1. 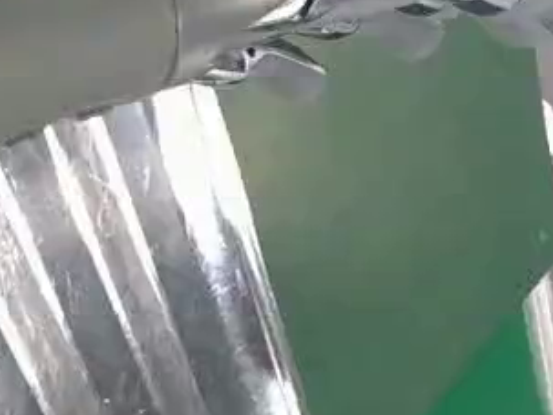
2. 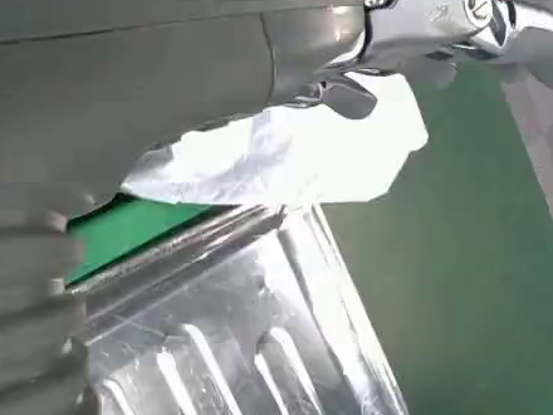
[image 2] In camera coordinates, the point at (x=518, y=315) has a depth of 51.0 cm.
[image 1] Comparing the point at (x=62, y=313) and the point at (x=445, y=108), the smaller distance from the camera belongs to the point at (x=62, y=313).
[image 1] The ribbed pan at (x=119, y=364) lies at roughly 31.0 cm from the camera.
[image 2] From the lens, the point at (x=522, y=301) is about 51.8 cm away.
